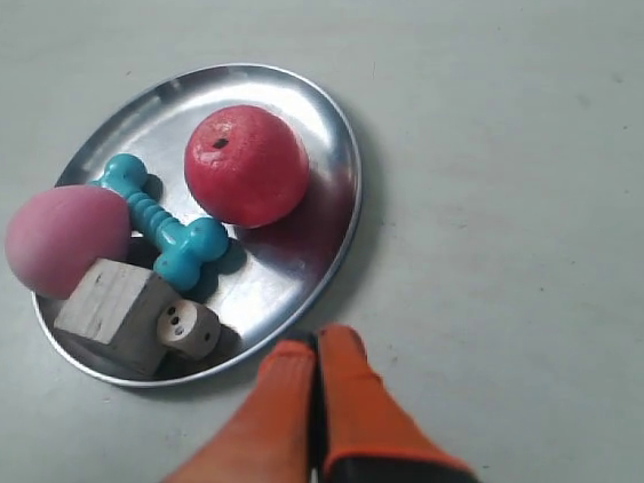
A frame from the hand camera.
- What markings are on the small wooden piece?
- Small dark dots
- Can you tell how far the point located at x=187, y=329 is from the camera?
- 13.6 in
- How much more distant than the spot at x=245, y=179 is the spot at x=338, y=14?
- 5.5 in
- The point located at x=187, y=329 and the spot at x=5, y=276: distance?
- 8.6 in
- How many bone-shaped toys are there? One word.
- One
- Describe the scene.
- A round metal plate sits on a pale, lightly speckled surface. On it are a red ball-like object, a blue bone-shaped toy, a pink rounded object, a grey block and a small wooden piece. Orange gripper fingers reach in from the bottom of the view.
